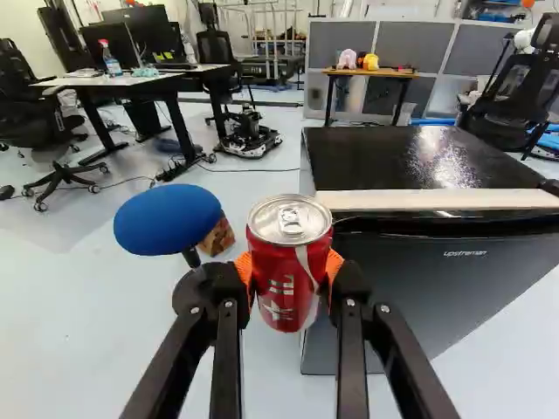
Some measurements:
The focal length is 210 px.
Operator: At which pixel can you see the red can, and how far away, in cm? Not visible? Then just say "None".
Robot: <284, 261>, 13 cm
Operator: Can the camera see the yellow toy right now?
Robot: yes
Operator: Please report the distance between the lens and the spot at <279, 89>. Answer in cm. Roughly is fine.
Robot: 504 cm
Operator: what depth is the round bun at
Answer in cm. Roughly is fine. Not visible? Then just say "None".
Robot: None
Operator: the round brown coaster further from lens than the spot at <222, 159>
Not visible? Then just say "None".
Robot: None
Operator: Is there a pink toy in view?
Robot: yes
